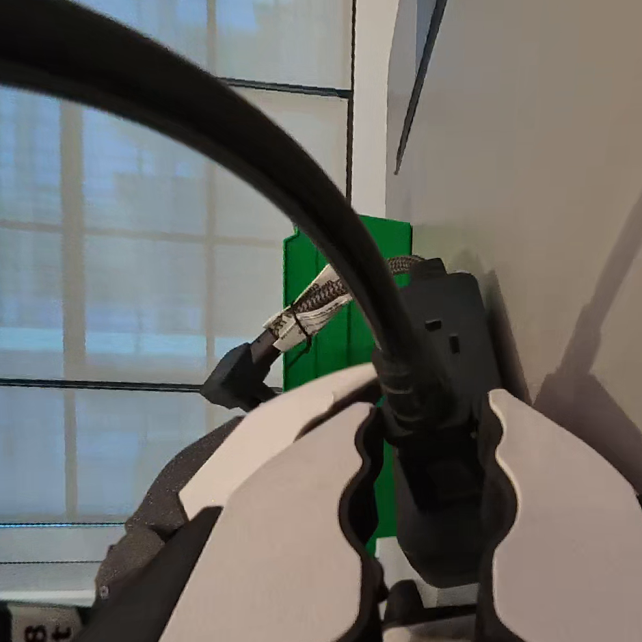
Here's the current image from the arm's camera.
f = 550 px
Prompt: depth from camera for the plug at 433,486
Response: Around 13.6 cm

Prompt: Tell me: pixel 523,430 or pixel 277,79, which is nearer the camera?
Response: Pixel 523,430

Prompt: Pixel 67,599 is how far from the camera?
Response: Around 264.6 cm

